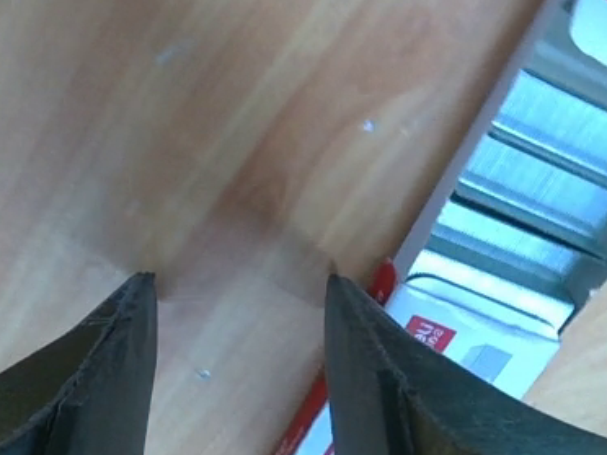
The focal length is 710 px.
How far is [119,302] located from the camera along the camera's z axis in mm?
119

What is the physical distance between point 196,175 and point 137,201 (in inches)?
0.53

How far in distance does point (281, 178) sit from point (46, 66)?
5.0 centimetres

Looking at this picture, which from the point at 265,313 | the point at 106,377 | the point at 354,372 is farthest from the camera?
the point at 265,313

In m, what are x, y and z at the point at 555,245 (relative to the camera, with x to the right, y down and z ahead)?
(0.050, 0.003, 0.144)

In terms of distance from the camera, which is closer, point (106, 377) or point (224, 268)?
point (106, 377)

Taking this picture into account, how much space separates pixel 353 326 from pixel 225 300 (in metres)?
0.046

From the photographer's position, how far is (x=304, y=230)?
5.76 inches

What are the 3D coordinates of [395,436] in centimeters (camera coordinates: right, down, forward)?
(1.1, 2.4, 8.4)

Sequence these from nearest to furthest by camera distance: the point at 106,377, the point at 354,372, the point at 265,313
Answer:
the point at 106,377
the point at 354,372
the point at 265,313

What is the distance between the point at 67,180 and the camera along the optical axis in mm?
138

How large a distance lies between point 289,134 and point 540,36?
0.157 ft

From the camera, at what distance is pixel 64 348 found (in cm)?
9.7

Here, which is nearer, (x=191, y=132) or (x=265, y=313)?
(x=191, y=132)

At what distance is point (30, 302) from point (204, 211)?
0.147 ft

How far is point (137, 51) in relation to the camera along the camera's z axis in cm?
12.6

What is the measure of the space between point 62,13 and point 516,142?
0.087 metres

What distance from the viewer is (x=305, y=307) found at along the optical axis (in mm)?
156

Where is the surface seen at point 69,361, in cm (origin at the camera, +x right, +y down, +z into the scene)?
(-3.1, 1.8, 9.2)

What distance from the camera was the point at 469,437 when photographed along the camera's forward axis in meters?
0.072

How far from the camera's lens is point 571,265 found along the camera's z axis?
0.481 ft

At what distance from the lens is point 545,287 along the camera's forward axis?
0.483 ft
